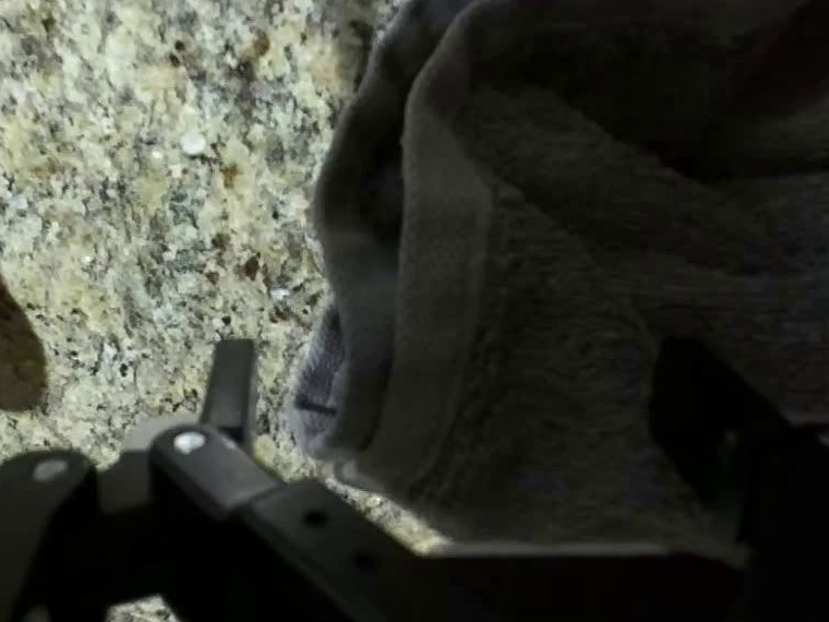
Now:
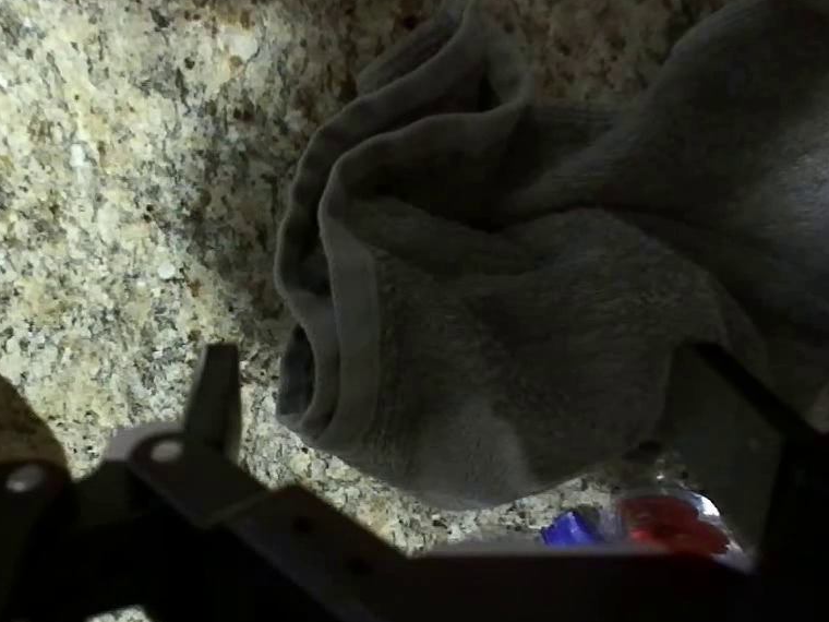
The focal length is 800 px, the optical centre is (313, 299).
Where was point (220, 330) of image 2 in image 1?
[257, 240]
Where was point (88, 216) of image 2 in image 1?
[94, 43]
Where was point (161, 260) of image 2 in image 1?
[188, 126]
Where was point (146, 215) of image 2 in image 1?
[174, 56]
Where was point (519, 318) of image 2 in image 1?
[733, 357]
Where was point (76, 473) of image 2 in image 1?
[56, 380]
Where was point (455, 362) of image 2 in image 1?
[594, 411]
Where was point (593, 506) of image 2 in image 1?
hidden
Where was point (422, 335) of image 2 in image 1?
[546, 353]
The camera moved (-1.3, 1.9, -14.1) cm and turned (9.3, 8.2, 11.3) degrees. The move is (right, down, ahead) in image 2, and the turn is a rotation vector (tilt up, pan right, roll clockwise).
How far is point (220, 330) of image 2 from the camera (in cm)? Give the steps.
Match in image 1: (257, 240)
Lens distortion: small
With the camera's turn undone = (257, 240) rotated by (-9.3, -8.2, -11.3) degrees = (142, 394)
Disparity in x = 142 - 220 = -78 px
Pixels from centre = 142 - 313 = -171 px
Depth = (focal length × move right - pixels from centre × move ahead) / disparity = (800 × (-1.3) - (-171) × (-14.1)) / (-78) = (-1040 - 2411.1) / (-78) = -3451.1 / (-78) = 44.2 cm
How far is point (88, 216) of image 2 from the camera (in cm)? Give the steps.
Match in image 1: (94, 43)
Lens distortion: small
With the camera's turn undone = (94, 43) rotated by (-9.3, -8.2, -11.3) degrees = (-60, 229)
Disparity in x = -60 - 88 = -148 px
Pixels from centre = -60 - 313 = -373 px
Depth = (focal length × move right - pixels from centre × move ahead) / disparity = (800 × (-1.3) - (-373) × (-14.1)) / (-148) = (-1040 - 5259.3) / (-148) = -6299.3 / (-148) = 42.6 cm
